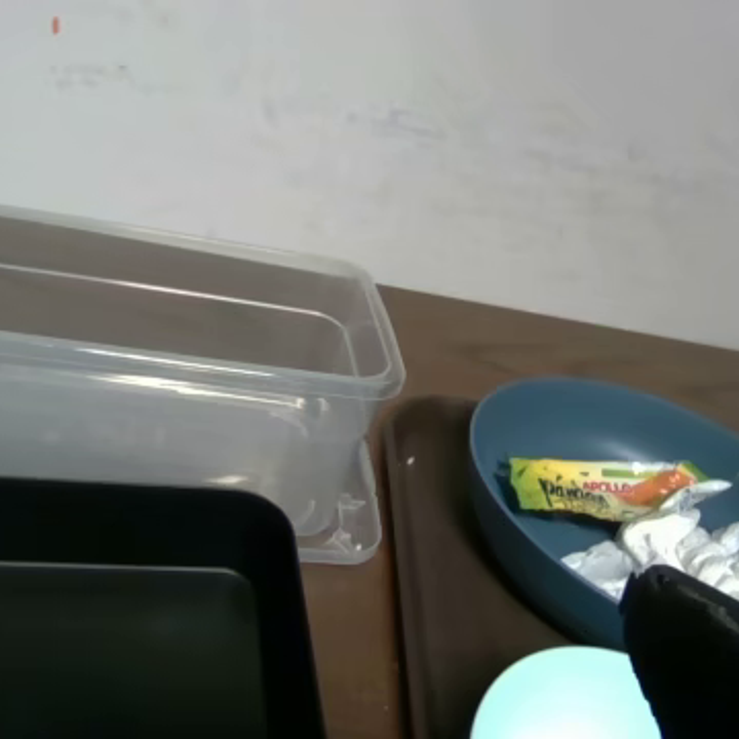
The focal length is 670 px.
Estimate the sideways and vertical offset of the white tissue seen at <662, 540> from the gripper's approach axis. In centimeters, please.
right: 18.4 / down: 15.7
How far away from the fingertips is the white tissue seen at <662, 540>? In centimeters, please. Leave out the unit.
31.2
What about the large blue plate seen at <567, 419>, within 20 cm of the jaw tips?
No
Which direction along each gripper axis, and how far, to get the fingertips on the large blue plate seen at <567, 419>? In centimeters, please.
right: 16.5 / down: 14.1 / forward: 29.2
